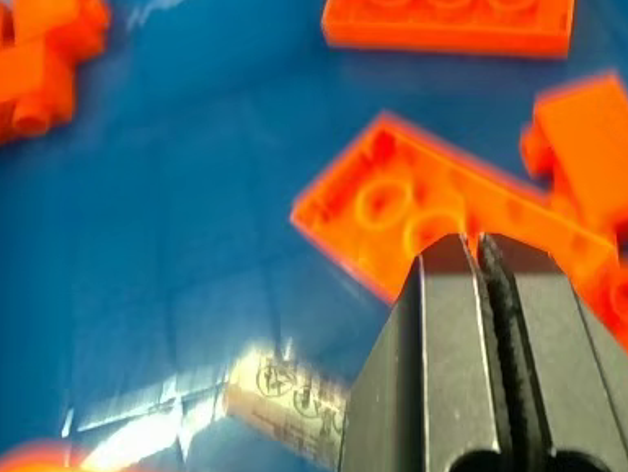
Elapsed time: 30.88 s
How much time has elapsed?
30.88 seconds
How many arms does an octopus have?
Eight arms
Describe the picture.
A gripper's dark jaws point toward orange toy bricks on a glossy blue surface, with a pale printed object lying nearby.
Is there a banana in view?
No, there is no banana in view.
Need depth of the spot at <283, 394> from the camera.
13.1 cm.
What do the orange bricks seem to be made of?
Shiny plastic
